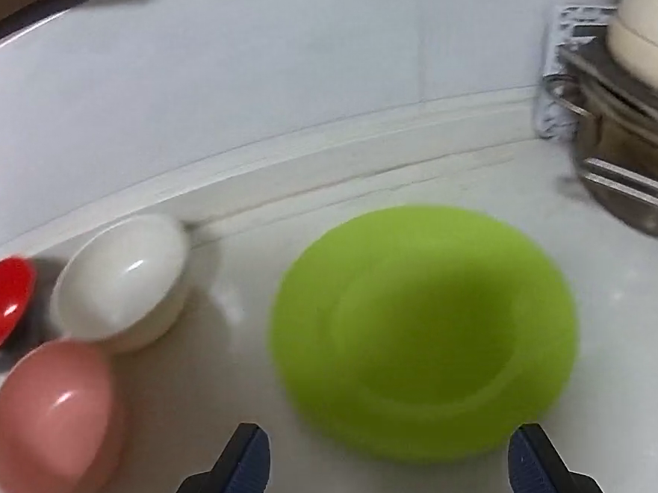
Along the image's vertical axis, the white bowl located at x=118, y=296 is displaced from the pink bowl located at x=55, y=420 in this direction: up.
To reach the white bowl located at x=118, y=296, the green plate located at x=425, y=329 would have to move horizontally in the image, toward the left.
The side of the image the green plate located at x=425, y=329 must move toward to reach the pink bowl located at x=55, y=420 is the left.
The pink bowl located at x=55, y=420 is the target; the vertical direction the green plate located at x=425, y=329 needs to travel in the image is down.
